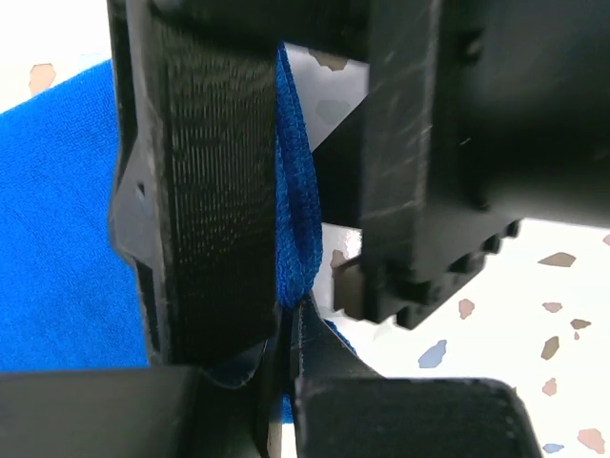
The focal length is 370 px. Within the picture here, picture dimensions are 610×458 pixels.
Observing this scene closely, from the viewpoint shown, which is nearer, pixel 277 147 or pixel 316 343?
pixel 316 343

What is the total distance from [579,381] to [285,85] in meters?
0.211

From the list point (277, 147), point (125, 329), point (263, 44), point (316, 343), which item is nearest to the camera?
point (263, 44)

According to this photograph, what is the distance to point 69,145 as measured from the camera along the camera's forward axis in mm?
158

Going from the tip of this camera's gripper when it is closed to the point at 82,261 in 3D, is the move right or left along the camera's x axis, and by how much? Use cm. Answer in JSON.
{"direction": "left", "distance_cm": 9.8}

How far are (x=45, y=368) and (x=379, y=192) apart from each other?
20.4cm

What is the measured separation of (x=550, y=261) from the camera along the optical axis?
18.3cm

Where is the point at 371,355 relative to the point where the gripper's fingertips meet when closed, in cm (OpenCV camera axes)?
(3.9, 4.0, 4.5)

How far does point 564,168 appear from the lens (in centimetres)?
5.3

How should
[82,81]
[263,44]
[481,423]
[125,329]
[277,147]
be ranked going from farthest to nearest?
[125,329] → [82,81] → [277,147] → [263,44] → [481,423]

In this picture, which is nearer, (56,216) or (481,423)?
(481,423)

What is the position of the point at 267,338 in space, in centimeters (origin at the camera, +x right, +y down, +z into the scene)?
(-1.0, 2.5, 8.7)

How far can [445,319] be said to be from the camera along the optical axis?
18.9 cm

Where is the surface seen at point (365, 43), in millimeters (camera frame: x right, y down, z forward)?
(10, -33, 65)

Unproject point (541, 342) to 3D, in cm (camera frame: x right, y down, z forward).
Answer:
(12.0, 5.7, 19.1)

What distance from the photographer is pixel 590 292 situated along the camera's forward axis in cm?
18.6

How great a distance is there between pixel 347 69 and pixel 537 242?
12.4 centimetres

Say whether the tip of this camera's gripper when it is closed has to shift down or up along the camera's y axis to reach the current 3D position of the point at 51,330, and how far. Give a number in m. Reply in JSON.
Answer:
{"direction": "down", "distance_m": 0.023}

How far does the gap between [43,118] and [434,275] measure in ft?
0.561

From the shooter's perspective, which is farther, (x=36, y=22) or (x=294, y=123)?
(x=36, y=22)

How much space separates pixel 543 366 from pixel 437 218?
18.2cm

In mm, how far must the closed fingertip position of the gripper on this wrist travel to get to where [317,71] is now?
98

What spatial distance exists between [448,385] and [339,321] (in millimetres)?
160

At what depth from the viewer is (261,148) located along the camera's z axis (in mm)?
63

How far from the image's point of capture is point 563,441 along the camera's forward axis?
203mm

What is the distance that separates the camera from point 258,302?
7.7 centimetres

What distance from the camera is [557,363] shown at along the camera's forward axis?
0.634 feet
